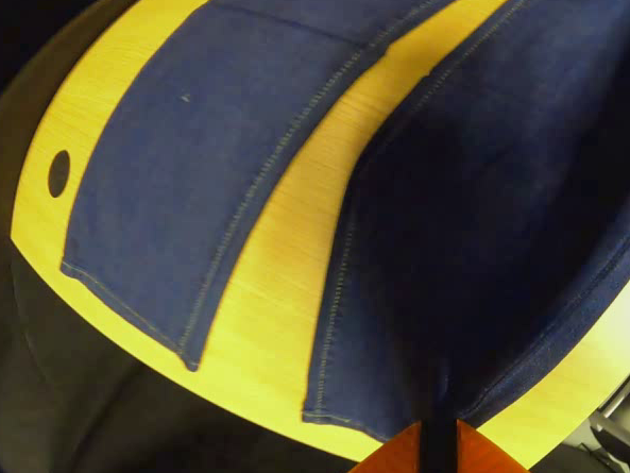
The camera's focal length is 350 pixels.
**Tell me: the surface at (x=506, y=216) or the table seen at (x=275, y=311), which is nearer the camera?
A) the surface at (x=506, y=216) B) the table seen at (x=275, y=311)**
A)

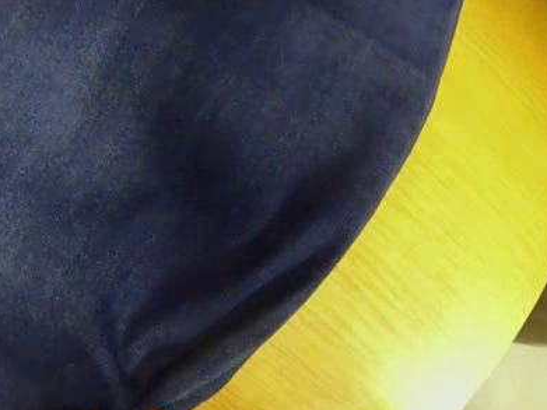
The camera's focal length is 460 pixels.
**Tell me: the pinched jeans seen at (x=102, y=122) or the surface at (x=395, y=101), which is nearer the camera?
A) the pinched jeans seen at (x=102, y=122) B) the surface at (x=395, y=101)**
A)

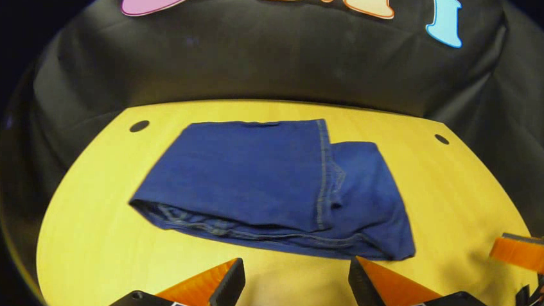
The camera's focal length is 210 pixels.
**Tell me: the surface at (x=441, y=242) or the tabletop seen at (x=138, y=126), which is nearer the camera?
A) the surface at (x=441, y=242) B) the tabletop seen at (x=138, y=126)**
A)

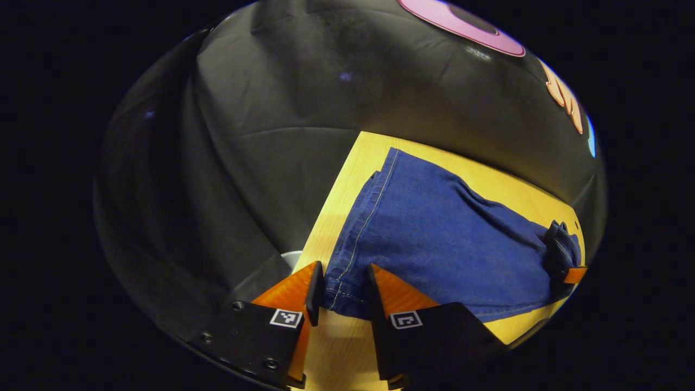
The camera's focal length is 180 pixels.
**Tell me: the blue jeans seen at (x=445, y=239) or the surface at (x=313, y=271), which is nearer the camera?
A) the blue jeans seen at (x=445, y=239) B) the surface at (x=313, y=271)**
B)

